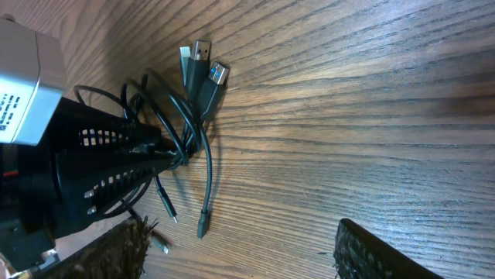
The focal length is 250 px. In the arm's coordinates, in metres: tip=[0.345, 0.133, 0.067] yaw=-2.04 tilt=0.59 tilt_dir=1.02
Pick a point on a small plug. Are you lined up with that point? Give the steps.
Small plug: pixel (203, 223)
Where the gripper would land: (315, 156)
Gap right in the picture ≈ -0.099 m
Gap up in the picture ≈ -0.098 m
Picture right, in the arm's axes = (cos(yaw), sin(yaw)) = (cos(-2.04), sin(-2.04)) = (-0.452, -0.892)
Picture up, in the arm's axes = (-sin(yaw), cos(yaw)) = (0.892, -0.452)
Move = gap right × picture right + gap up × picture up = -0.099 × (-0.452, -0.892) + (-0.098) × (0.892, -0.452) = (-0.043, 0.133) m
Goal = tip + move = (0.345, 0.133) + (-0.043, 0.133) = (0.302, 0.266) m
Length of the move = √((-0.043)² + 0.133²) = 0.140 m
Lined up (within 0.02 m)? 0.140 ≥ 0.02, so no
